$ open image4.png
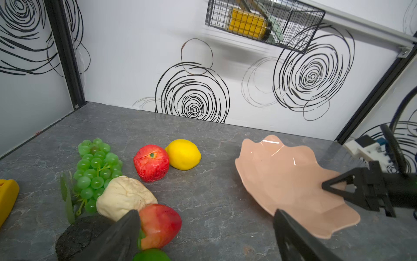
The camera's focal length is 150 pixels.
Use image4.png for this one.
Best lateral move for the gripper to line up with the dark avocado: left.
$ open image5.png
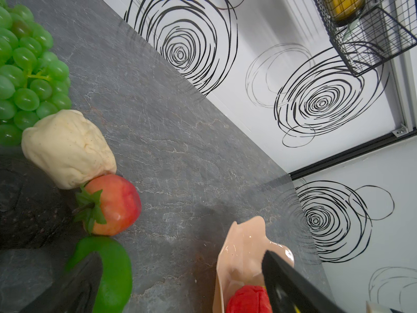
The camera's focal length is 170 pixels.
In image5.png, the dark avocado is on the left.
